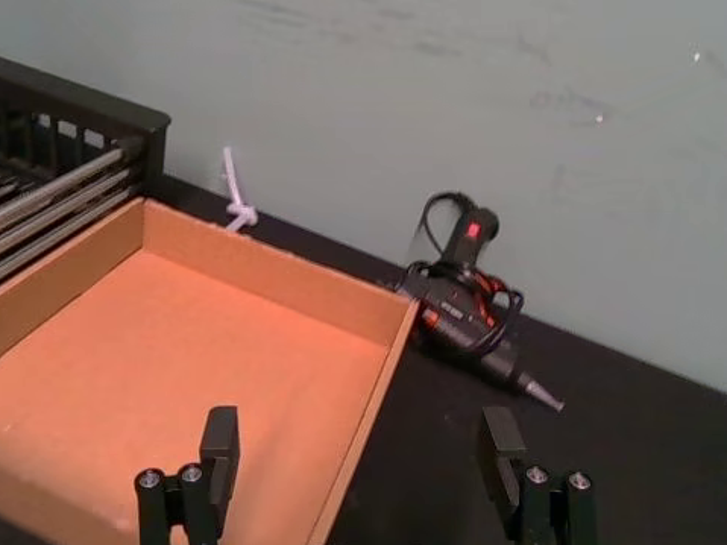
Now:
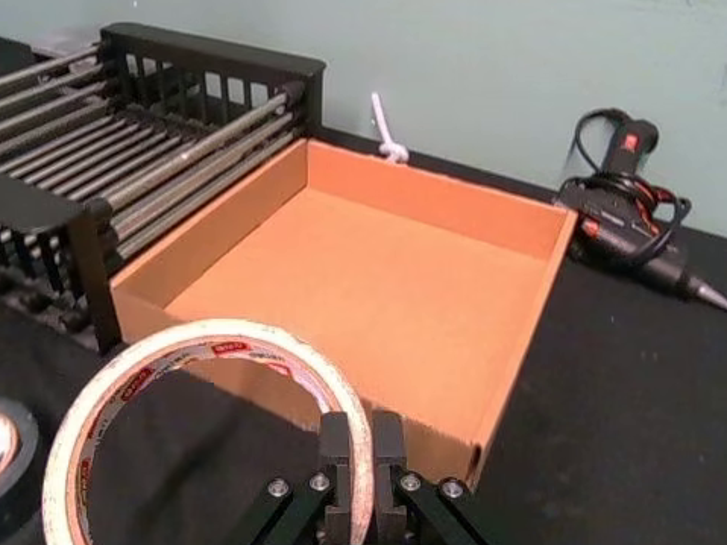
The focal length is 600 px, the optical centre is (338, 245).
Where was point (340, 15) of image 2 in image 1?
[194, 63]
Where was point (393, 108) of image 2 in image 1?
[245, 164]
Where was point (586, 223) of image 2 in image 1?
[427, 313]
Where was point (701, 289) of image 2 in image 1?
[529, 385]
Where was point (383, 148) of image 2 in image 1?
[231, 208]
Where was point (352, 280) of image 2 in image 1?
[179, 367]
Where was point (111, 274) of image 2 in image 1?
out of view
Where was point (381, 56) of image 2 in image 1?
[235, 112]
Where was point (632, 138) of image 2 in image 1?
[475, 227]
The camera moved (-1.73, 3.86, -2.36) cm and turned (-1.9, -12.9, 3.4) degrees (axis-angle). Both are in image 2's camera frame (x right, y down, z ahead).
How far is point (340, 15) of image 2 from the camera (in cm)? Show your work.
Same point in image 1: (194, 63)
Lens distortion: small
With the camera's turn undone = (194, 63) rotated by (1.9, 12.9, -3.4) degrees = (320, 52)
Parallax in y = 52 - 15 = 37 px
Pixels from centre = 52 - 245 = -193 px
Depth = (focal length * move down - pixels from centre * move ahead) / parallax = (600 * 3.86 - (-193) * (-2.36)) / 37 = (2316 - 455.48) / 37 = 1860.52 / 37 = 50.3 cm
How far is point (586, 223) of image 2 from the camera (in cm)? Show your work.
Same point in image 1: (427, 313)
Lens distortion: small
With the camera's turn undone = (427, 313) rotated by (1.9, 12.9, -3.4) degrees = (575, 287)
Parallax in y = 287 - 223 = 64 px
Pixels from centre = 287 - 245 = 42 px
Depth = (focal length * move down - pixels from centre * move ahead) / parallax = (600 * 3.86 - 42 * (-2.36)) / 64 = (2316 - (-99.12)) / 64 = 2415.12 / 64 = 37.7 cm
